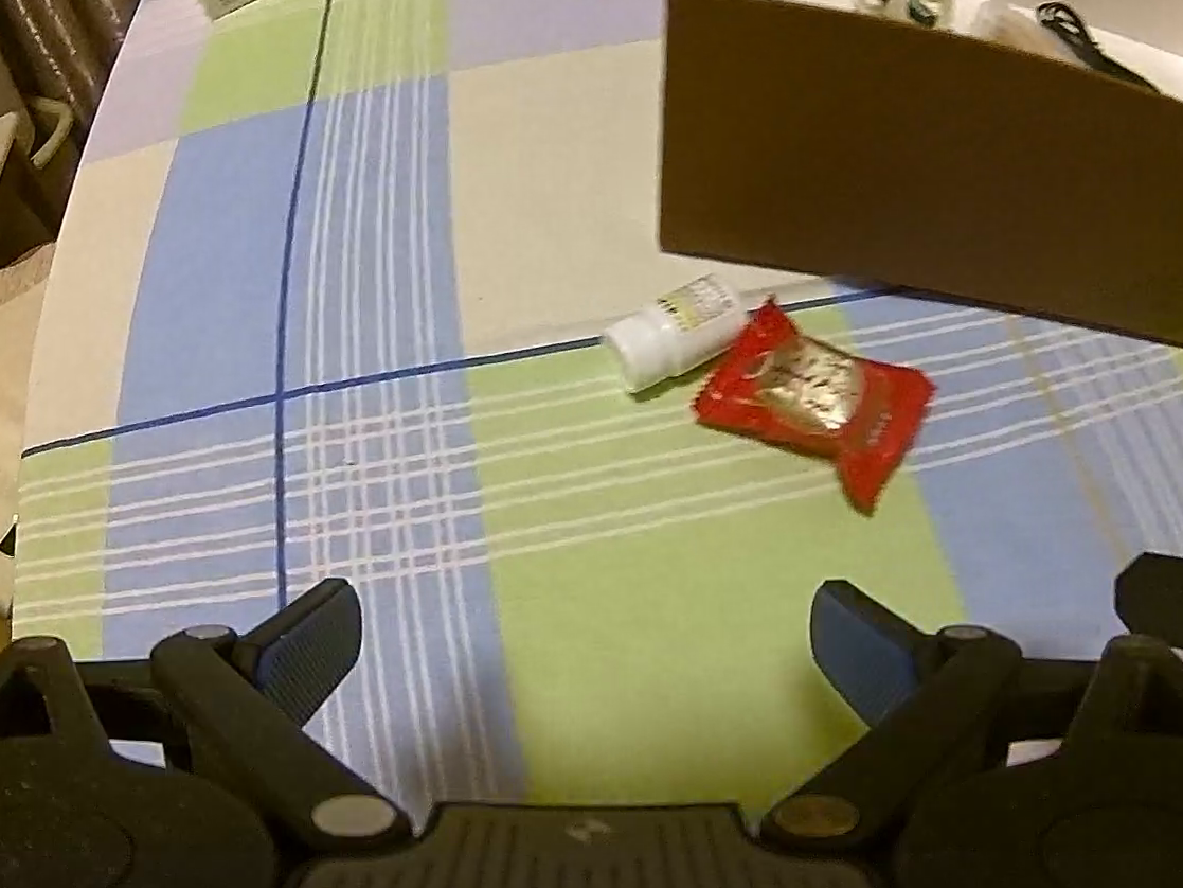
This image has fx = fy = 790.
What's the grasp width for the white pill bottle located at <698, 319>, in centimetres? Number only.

2.6

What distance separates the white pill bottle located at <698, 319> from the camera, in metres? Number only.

0.263

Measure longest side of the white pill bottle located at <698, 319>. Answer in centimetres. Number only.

4.8

